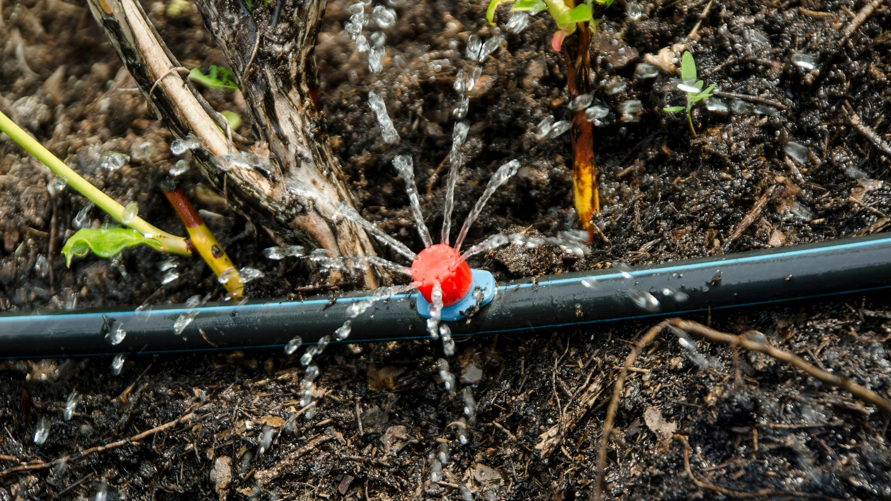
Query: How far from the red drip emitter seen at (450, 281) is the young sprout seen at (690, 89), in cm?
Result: Close to 10.7 cm.
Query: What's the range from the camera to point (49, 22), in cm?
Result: About 34.3 cm from the camera.
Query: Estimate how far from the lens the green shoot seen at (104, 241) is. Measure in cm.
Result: 26.2 cm from the camera.
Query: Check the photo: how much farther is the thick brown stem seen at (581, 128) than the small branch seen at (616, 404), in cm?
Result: The gap is 5.5 cm.
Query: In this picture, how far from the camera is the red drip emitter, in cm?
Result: It's about 23.5 cm away.
